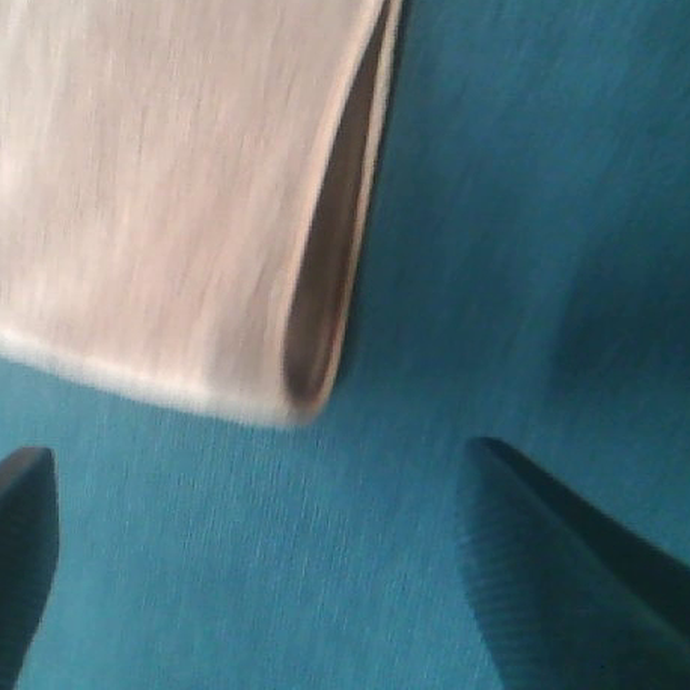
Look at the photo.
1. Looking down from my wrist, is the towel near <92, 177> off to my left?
Yep
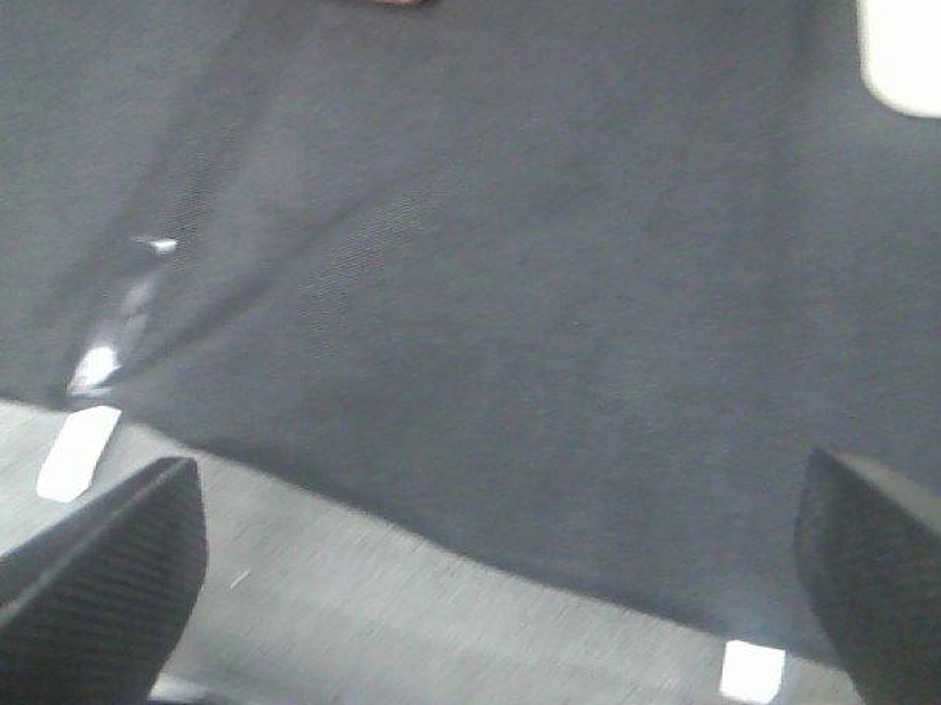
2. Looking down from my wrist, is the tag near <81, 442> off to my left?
Yep
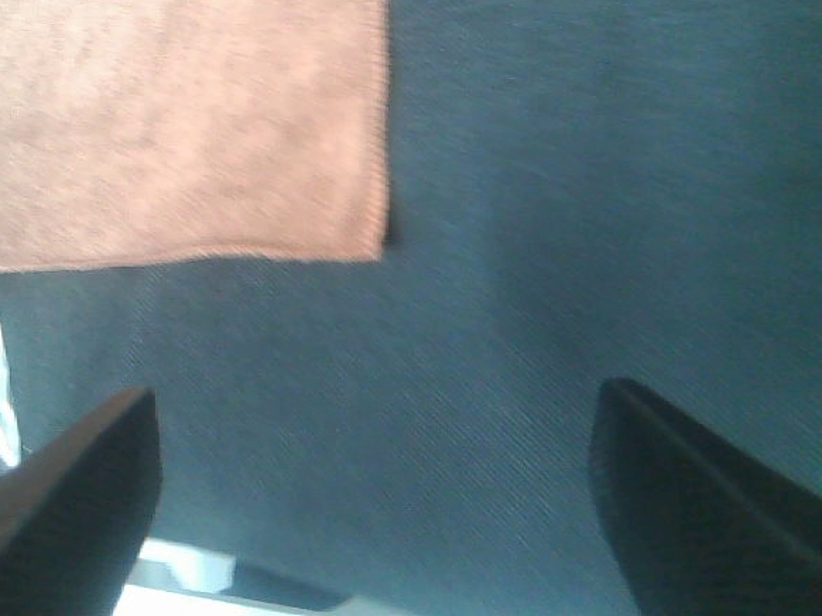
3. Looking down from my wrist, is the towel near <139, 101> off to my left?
Yep
